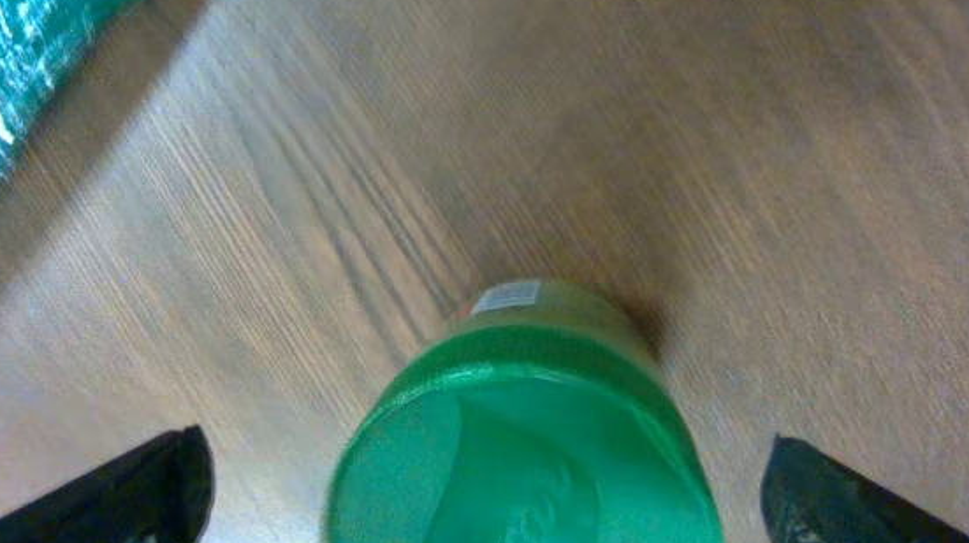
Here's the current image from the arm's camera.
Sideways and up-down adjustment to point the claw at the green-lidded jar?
Right: 0.009 m, down: 0.008 m.
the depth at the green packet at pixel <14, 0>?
Roughly 0.166 m.
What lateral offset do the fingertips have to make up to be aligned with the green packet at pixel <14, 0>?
Left: 0.135 m.
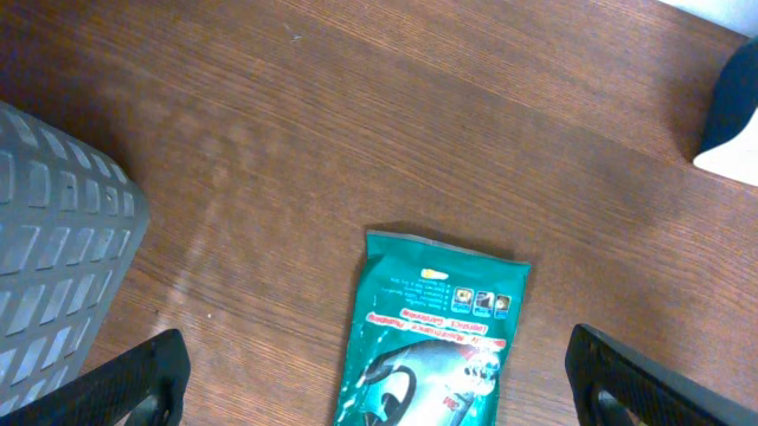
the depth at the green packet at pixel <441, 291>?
Roughly 0.313 m.
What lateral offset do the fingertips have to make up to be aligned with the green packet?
Right: 0.050 m.
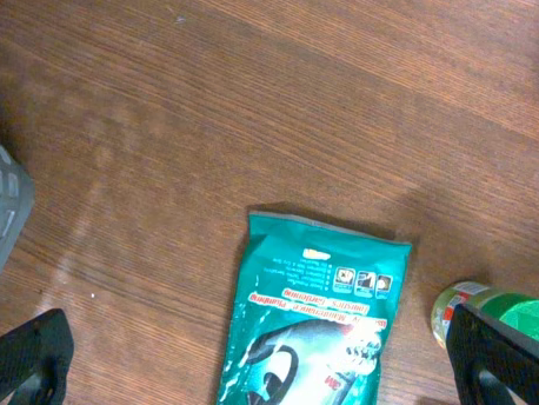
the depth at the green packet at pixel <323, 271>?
Roughly 0.312 m.
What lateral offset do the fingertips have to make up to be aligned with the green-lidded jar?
Right: 0.179 m.
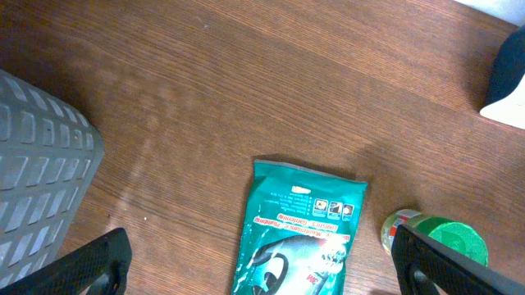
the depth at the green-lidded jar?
Roughly 0.256 m.
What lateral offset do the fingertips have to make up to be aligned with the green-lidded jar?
Right: 0.179 m.
